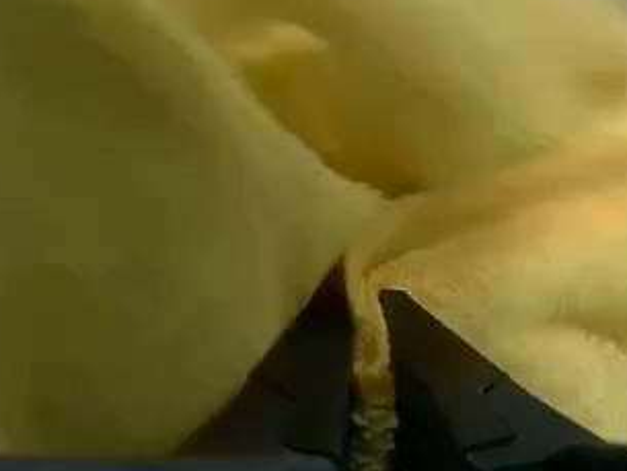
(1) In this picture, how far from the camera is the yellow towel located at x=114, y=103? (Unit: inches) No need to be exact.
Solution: around 4 in
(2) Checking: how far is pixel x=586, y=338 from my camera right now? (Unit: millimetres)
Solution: around 144 mm
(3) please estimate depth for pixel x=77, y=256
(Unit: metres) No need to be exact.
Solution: around 0.10 m
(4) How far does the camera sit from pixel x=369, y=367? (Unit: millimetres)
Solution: around 90 mm
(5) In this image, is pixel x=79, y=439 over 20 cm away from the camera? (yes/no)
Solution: no
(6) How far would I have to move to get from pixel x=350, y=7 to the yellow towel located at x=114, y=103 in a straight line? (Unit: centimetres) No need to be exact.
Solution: around 6 cm
